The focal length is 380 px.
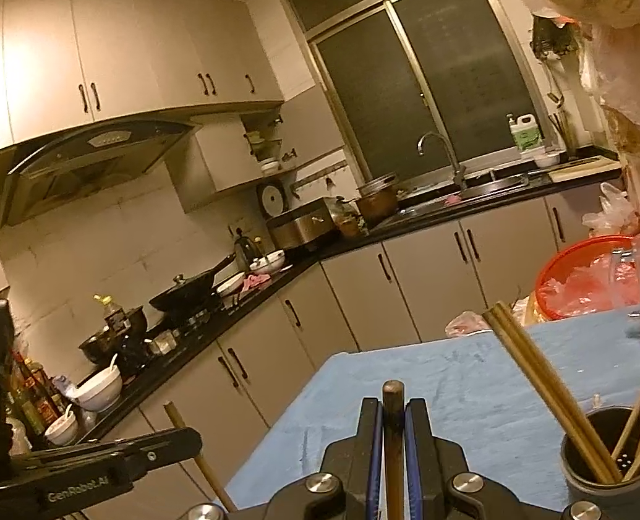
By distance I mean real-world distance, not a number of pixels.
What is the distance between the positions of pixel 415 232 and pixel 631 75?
3.836 feet

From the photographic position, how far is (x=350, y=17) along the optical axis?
1952 mm

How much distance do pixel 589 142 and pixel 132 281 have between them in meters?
2.220

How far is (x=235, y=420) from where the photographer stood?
4.063 feet

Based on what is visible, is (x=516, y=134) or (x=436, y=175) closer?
(x=516, y=134)

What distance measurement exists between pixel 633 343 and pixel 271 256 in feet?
5.106

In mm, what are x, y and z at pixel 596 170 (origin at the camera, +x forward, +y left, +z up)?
(1065, -952, 356)

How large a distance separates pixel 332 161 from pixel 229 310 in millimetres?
1194

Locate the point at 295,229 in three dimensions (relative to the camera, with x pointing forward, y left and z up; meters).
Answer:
(1.821, 0.120, 0.145)

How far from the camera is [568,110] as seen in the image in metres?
1.451

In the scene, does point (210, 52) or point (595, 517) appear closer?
point (595, 517)

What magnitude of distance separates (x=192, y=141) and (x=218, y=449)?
1385 mm

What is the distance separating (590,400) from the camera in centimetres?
33.5

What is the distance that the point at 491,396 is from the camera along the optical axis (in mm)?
437

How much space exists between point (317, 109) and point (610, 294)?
1.948 m

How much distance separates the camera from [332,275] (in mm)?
1857

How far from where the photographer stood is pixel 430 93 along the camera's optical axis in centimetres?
190.5

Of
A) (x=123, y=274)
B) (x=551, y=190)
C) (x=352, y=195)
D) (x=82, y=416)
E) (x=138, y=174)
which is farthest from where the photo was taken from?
(x=352, y=195)

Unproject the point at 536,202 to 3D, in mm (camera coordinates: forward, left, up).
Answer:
(1267, -805, 241)

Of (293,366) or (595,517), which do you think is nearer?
(595,517)

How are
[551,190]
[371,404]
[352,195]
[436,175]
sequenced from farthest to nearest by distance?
[352,195] → [436,175] → [551,190] → [371,404]

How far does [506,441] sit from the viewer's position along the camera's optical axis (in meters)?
0.351

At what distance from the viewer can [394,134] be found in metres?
2.096
